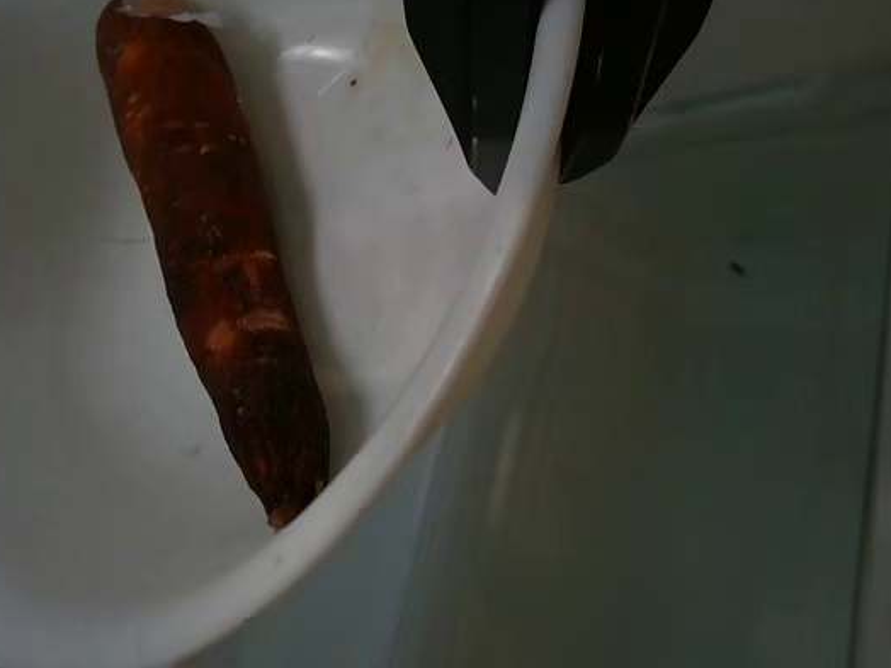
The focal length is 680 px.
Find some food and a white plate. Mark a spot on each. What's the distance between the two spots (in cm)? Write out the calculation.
Food: pixel (182, 126), depth ≈ 13.2 cm
White plate: pixel (99, 536), depth ≈ 12.3 cm
Gap across the image ≈ 7.8 cm
Depth gap = 13.2 − 12.3 = 0.9 cm
Straight-line distance = √(gap across the image² + depth gap²) = √(7.8² + 0.9²) = 7.9 cm
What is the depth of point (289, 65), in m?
0.15
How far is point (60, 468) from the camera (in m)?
0.14
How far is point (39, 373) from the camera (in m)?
0.15
